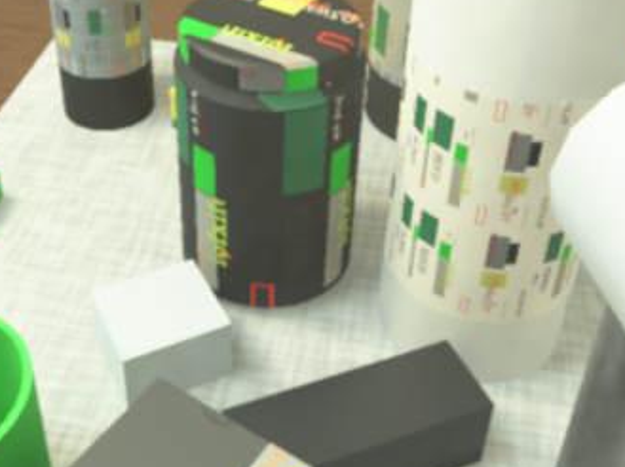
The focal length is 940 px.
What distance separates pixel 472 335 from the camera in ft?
1.408

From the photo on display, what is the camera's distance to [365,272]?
1.643ft

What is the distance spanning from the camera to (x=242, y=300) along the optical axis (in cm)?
46.8

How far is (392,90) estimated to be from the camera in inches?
22.42

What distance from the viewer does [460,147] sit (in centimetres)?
36.9

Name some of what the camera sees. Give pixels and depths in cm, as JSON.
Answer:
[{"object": "jar", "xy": [268, 139], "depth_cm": 40.1}, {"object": "block", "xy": [162, 331], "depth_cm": 41.7}]

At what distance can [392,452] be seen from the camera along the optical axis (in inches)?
15.13
